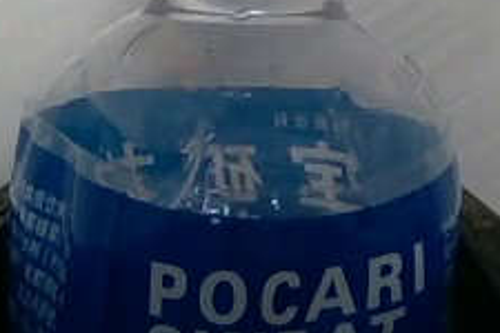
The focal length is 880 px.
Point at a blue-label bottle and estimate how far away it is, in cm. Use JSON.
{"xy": [234, 192], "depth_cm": 9.5}
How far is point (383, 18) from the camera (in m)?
0.20
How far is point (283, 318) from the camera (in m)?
0.10
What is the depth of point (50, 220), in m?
0.10
